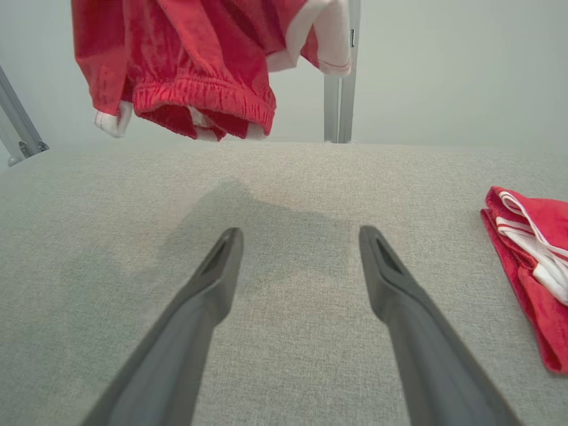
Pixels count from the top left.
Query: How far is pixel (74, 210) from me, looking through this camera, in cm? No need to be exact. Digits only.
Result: 39
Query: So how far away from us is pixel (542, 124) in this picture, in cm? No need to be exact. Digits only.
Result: 67
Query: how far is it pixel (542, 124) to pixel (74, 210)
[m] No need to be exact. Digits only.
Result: 0.97
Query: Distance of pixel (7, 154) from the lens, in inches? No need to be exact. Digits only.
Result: 35
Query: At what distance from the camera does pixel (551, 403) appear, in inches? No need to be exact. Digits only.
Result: 7
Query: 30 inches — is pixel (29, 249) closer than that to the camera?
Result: Yes.
